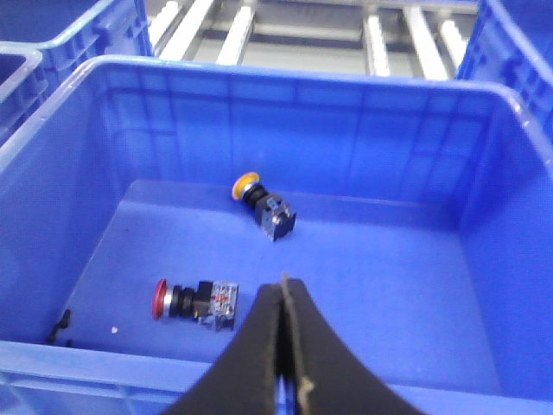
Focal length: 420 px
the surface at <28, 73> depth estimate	0.410 m.
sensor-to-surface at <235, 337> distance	0.085 m.
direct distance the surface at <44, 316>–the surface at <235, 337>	0.353 m.
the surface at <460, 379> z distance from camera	0.370 m.
